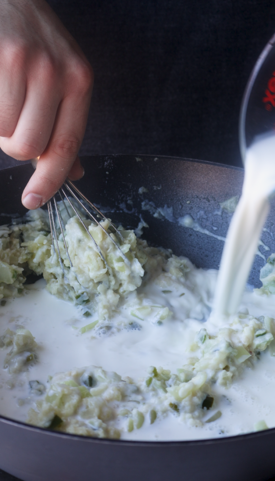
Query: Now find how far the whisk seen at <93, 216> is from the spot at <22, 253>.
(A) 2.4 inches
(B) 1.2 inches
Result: A
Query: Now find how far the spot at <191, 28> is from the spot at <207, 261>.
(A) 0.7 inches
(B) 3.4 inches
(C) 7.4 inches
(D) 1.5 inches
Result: C
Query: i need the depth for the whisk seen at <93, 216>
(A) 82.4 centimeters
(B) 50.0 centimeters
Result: B
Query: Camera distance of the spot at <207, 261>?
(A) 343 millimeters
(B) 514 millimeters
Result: B
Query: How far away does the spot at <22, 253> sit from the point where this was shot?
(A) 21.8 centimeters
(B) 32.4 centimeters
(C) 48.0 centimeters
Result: C
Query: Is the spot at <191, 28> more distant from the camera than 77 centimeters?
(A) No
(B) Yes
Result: A
